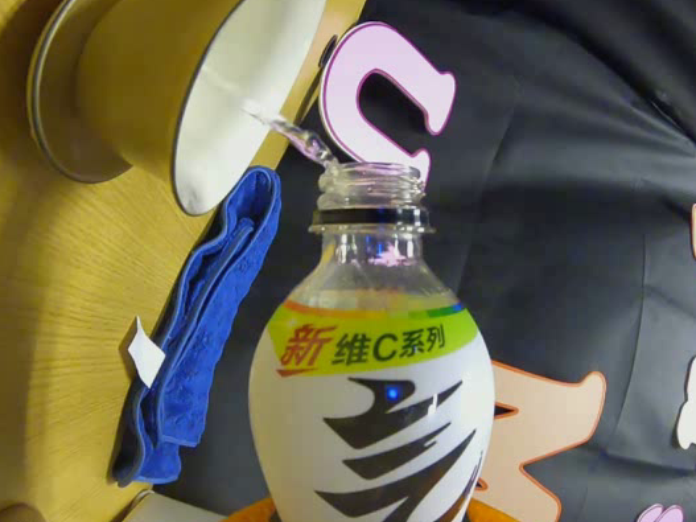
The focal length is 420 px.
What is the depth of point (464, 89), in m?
0.75
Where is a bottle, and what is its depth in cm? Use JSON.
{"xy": [373, 372], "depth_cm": 8.2}
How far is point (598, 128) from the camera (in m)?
0.79
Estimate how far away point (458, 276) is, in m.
0.73
